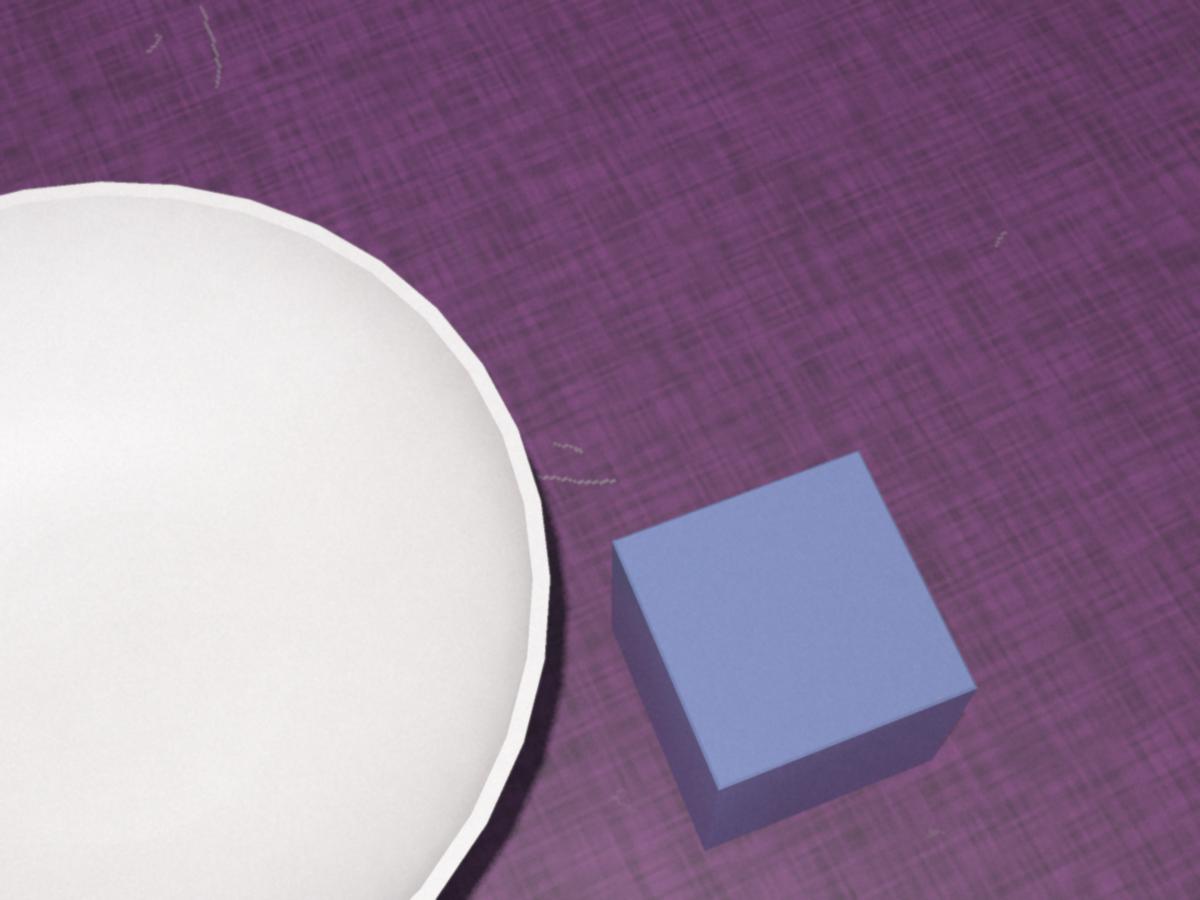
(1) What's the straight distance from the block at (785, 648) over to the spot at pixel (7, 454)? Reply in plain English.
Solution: The direct distance between the block at (785, 648) and the spot at pixel (7, 454) works out to 17.2 cm.
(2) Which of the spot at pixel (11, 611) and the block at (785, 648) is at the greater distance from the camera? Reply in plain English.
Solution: Comparing the spot at pixel (11, 611) with the block at (785, 648), the object at greater depth is the spot at pixel (11, 611).
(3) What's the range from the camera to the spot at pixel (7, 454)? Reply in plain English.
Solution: Seen from the camera, the spot at pixel (7, 454) lies at a depth of 37.6 cm.
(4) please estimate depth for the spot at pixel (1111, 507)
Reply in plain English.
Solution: The spot at pixel (1111, 507) lies at roughly 37.9 cm from the camera.
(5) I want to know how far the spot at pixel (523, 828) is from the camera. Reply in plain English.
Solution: The spot at pixel (523, 828) has a depth from the camera of 35.1 cm.
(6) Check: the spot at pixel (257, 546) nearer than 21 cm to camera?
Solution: nope
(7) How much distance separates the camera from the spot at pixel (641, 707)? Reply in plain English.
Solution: Seen from the camera, the spot at pixel (641, 707) lies at a depth of 36.1 cm.
